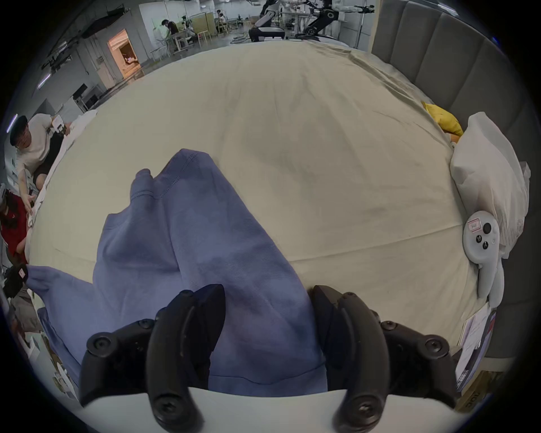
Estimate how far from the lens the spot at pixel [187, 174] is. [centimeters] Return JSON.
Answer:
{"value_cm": 12.9}
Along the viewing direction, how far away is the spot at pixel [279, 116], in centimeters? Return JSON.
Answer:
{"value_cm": 15.3}
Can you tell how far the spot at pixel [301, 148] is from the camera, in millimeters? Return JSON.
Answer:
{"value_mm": 135}
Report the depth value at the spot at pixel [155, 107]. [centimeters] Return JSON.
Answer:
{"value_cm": 19.3}
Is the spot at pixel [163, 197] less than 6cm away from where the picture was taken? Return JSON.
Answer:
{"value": false}
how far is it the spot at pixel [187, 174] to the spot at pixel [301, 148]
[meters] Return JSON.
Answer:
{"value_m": 0.105}
